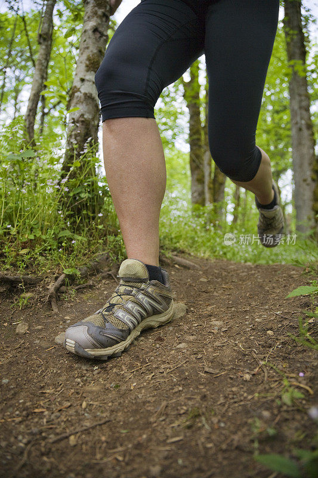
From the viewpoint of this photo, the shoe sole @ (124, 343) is 77.6 centimeters away.
